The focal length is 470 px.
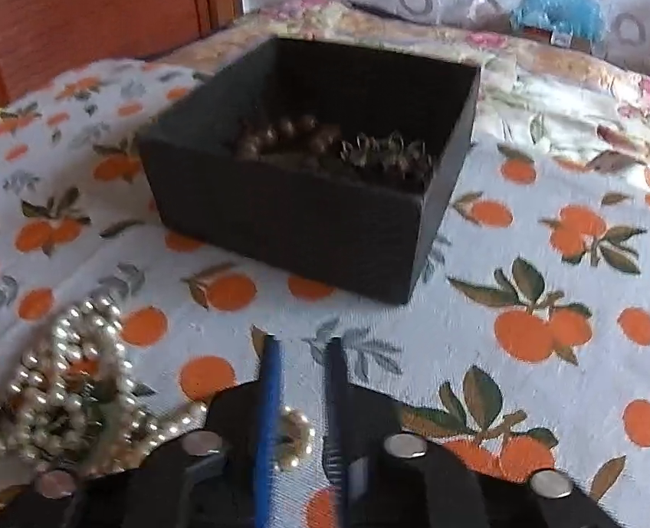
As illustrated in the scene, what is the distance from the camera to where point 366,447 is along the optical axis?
8.1 cm

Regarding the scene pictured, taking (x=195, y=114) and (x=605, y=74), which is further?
(x=605, y=74)

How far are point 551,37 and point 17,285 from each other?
1.833 m

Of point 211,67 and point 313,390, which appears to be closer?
point 313,390

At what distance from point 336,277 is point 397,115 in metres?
0.113

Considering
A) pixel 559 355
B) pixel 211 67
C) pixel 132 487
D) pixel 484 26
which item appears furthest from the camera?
pixel 484 26

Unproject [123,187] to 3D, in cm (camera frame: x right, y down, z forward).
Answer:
(-11.6, -4.3, 25.3)

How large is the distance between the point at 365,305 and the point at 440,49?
1.138 m

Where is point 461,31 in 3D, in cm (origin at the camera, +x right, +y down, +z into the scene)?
(39.7, -65.1, 118.7)

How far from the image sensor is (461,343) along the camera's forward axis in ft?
0.581

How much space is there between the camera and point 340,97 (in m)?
0.263

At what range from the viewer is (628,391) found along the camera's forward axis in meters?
0.155

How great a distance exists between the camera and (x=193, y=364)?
0.173m

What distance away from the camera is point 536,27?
1.520m

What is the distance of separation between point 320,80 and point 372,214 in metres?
0.139

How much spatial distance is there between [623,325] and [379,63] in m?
0.184

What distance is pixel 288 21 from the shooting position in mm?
1204

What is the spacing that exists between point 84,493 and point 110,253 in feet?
0.559

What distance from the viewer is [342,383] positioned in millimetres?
98

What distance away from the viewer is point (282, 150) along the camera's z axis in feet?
0.828

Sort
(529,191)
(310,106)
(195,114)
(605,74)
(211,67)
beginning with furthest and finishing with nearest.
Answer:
1. (605,74)
2. (211,67)
3. (310,106)
4. (529,191)
5. (195,114)

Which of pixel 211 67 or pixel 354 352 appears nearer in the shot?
pixel 354 352

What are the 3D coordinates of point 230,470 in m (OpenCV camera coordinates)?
(-0.016, 0.036, 0.075)
